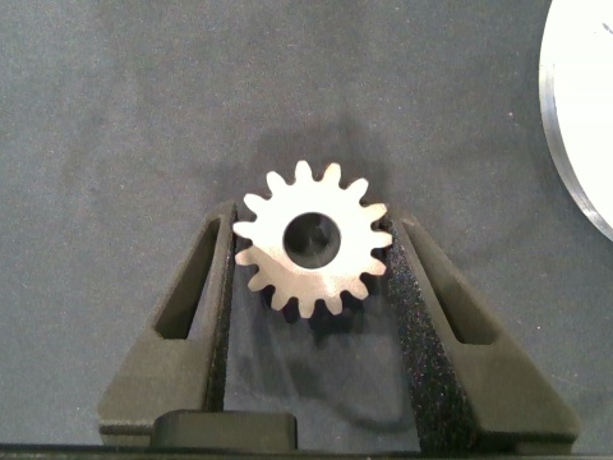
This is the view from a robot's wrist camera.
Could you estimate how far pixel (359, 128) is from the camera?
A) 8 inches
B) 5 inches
B)
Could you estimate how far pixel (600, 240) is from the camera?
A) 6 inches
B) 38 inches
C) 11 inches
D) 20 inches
A)
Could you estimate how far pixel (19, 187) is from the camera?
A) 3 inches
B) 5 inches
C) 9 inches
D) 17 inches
B)
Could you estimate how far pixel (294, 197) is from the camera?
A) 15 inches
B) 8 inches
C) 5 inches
C)
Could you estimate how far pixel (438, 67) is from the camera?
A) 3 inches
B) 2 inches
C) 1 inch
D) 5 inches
D)
